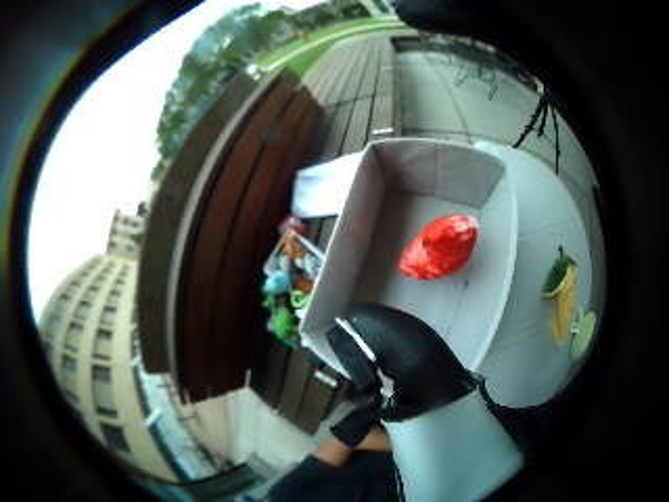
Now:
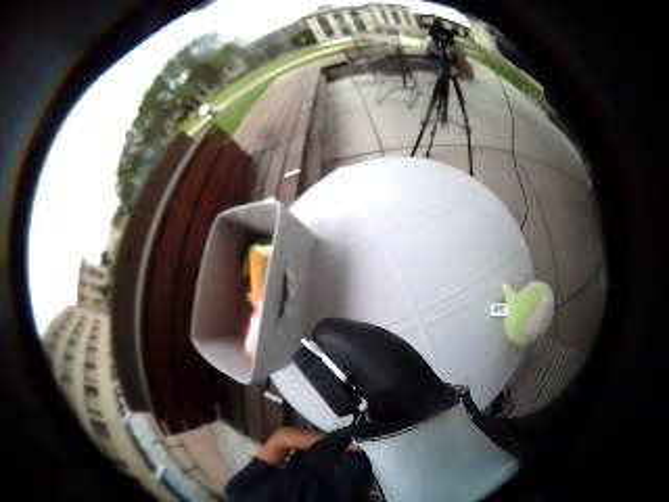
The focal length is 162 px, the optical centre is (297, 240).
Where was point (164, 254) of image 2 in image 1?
[218, 201]
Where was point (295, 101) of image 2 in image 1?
[370, 61]
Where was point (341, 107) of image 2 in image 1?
[418, 79]
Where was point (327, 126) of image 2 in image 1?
[404, 94]
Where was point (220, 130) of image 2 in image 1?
[292, 73]
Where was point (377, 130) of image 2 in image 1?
[460, 111]
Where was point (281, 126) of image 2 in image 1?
[358, 82]
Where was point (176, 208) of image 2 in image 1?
[238, 149]
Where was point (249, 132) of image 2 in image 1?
[316, 84]
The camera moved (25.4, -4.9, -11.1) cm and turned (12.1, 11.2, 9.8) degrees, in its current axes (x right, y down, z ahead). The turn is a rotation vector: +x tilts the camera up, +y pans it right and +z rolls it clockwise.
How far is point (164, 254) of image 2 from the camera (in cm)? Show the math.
Match in image 1: (218, 201)
Lens distortion: too large to triangulate
Estimated depth: about 84.2 cm
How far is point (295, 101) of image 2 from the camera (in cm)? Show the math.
Match in image 1: (370, 61)
Lens distortion: too large to triangulate
Estimated depth: about 156.8 cm
